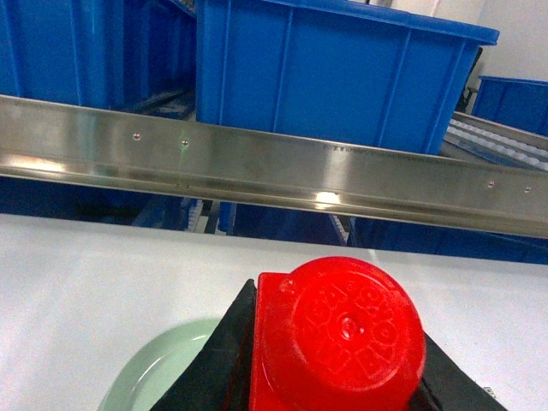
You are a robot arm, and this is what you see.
Less than 20 cm between the lens and point column 75, row 374? True or false?
=> False
What's the z-distance of point column 122, row 346 from the camera (centimetres)?
=> 34.6 cm
Calculate the distance from point column 122, row 346 to the red block seen at column 337, row 346. Measure in centimetres.
=> 34.9 cm
I want to know how far the red block seen at column 337, row 346 is from the camera. Measure in centimetres.
=> 6.2 cm
